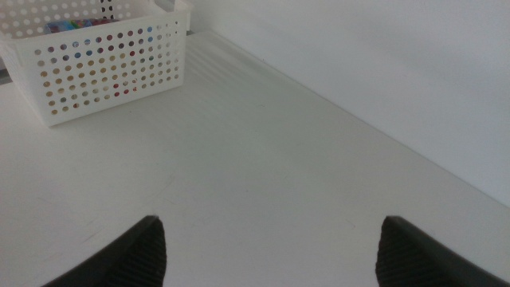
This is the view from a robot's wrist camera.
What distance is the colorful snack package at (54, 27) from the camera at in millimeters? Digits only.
616
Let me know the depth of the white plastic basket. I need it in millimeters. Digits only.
491
